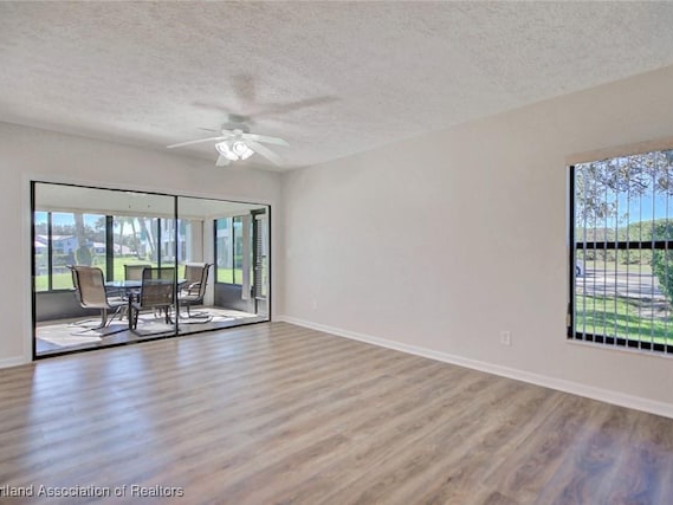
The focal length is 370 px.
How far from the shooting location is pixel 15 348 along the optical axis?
4050mm

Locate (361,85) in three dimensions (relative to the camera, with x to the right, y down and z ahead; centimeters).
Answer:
(21, -137, 303)

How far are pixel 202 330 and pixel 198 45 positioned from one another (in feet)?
13.8

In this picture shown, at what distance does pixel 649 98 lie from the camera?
2.76 m

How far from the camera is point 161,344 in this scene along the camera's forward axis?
487 centimetres

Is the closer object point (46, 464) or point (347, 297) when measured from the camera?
point (46, 464)

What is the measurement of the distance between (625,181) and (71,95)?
4.65 meters

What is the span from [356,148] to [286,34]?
260cm

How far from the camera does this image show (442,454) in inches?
87.4

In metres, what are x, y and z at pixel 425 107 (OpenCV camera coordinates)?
(0.84, -1.37, 3.47)

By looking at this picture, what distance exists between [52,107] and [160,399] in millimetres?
2853

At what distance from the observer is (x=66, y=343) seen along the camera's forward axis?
4755mm

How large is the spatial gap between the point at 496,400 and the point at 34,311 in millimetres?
4839

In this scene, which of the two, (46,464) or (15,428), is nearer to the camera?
(46,464)

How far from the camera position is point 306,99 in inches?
130

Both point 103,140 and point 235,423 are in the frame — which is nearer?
point 235,423

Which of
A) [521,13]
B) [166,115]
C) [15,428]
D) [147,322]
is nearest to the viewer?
[521,13]

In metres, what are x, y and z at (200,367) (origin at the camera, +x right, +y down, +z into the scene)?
(-1.41, 1.20, 3.90)

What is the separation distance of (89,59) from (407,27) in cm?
220

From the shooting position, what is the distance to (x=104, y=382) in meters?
3.47

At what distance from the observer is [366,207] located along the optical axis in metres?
4.99

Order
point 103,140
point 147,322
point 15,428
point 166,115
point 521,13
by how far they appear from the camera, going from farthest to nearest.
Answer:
point 147,322 → point 103,140 → point 166,115 → point 15,428 → point 521,13

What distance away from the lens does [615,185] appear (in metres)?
2.93
